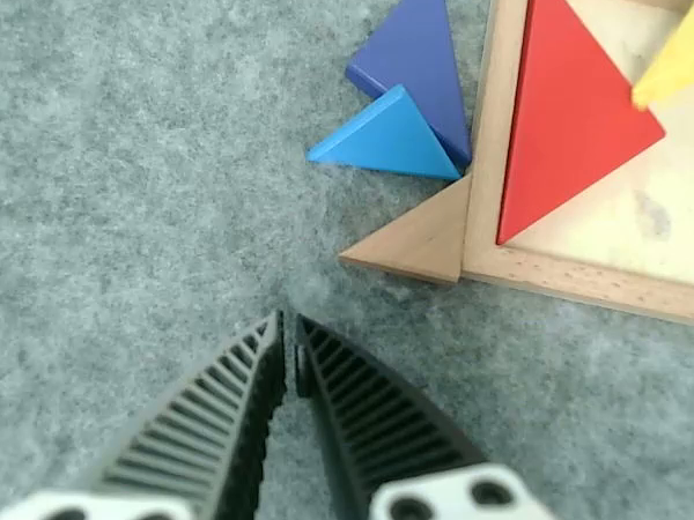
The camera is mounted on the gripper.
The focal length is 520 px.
What distance separates the point at [385, 16] from the wooden triangle at [418, 243]?
A) 76mm B) 112mm

A) 76mm

If I'm looking through this camera, how far away is the point at [302, 240]?
A) 73mm B) 309mm C) 36mm D) 151mm

D) 151mm

Find which of the point at [377, 379] and the wooden triangle at [418, 243] lies farther from the camera.
A) the point at [377, 379] B) the wooden triangle at [418, 243]

B) the wooden triangle at [418, 243]

Please tell me the depth of the point at [540, 343] as seen from the camera.
A) 591mm B) 301mm C) 1160mm D) 153mm

D) 153mm

